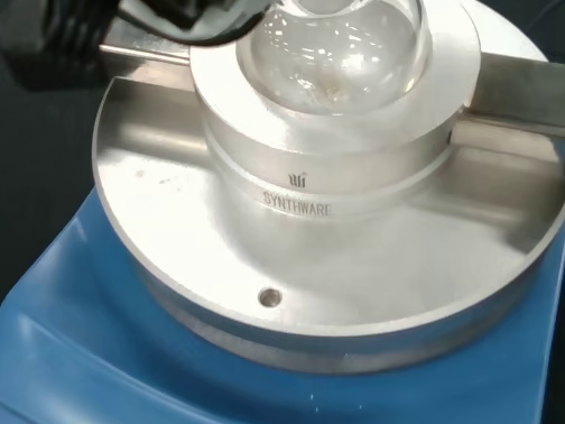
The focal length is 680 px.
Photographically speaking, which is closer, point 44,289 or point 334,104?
point 334,104

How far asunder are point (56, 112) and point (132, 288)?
0.153m

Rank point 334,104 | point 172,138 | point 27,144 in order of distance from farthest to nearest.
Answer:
point 27,144 > point 172,138 > point 334,104

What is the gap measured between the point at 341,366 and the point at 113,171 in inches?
3.34

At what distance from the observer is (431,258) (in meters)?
0.179

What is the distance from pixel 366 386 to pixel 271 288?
43 millimetres

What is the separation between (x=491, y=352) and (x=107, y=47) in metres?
0.140

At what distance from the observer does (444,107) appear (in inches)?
6.85

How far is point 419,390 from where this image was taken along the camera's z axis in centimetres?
19.2

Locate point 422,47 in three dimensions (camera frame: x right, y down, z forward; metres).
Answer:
(0.037, -0.044, 0.181)

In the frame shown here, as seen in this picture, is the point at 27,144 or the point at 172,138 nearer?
the point at 172,138

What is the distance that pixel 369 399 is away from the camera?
19.1 centimetres

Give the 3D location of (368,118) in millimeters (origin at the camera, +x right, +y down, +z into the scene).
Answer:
(22, -24, 174)

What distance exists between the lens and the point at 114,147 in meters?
0.204

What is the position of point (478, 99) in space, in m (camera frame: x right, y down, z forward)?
(0.051, -0.030, 0.178)

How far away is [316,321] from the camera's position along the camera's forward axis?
0.171m

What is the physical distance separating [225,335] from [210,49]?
7.8 centimetres

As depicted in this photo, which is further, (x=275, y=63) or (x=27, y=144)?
(x=27, y=144)

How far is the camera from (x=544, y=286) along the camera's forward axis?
0.208 metres

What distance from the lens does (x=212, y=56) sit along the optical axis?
0.187m

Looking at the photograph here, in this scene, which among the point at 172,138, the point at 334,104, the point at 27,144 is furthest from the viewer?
the point at 27,144

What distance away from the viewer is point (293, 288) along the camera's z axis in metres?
0.176

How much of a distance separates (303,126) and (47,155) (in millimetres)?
184
